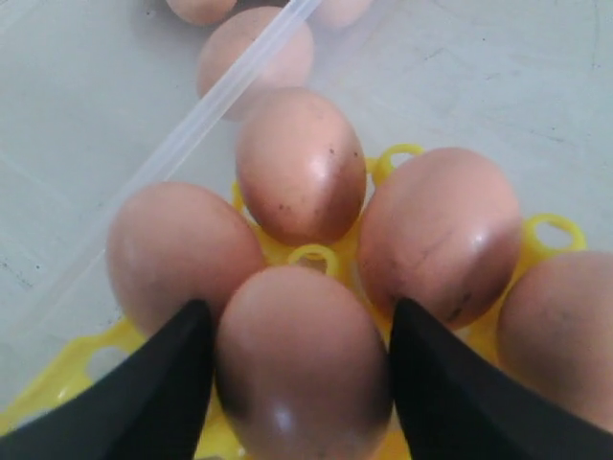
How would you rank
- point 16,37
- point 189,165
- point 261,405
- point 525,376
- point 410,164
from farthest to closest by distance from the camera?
point 16,37, point 189,165, point 410,164, point 525,376, point 261,405

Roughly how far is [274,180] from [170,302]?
1.90 inches

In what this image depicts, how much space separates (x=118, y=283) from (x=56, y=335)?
0.08 meters

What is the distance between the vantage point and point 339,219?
0.505 feet

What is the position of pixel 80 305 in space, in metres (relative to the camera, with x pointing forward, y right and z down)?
(0.196, -0.092, 0.039)

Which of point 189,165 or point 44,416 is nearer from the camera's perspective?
point 44,416

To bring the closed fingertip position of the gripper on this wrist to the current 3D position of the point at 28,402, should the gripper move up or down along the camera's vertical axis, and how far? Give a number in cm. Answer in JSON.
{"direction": "down", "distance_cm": 4.0}

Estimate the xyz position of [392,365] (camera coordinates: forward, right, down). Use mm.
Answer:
(116, 21, 38)

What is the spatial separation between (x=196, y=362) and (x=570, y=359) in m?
0.08

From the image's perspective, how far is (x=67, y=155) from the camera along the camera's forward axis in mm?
240

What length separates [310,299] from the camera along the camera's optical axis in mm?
104

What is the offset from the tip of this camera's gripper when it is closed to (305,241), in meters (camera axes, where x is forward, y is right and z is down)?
(0.037, 0.000, -0.022)

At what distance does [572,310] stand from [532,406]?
0.04 metres

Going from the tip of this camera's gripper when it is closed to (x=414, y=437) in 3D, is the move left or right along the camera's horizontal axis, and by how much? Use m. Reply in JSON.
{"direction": "right", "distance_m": 0.024}

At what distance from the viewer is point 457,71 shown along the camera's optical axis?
225mm

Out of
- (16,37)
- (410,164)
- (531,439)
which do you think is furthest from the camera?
(16,37)

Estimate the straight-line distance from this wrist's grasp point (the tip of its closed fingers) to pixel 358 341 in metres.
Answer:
0.02

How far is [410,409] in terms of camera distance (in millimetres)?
104

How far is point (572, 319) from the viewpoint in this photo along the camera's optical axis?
0.360ft

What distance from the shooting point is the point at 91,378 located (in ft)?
0.59

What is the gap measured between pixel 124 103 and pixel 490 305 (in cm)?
20.7

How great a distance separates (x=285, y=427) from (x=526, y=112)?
174 mm

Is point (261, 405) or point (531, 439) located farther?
point (261, 405)

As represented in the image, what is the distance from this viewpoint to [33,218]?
0.22 m

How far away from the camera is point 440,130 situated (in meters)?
0.21

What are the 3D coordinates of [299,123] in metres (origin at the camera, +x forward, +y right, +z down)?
(0.147, -0.002, -0.027)
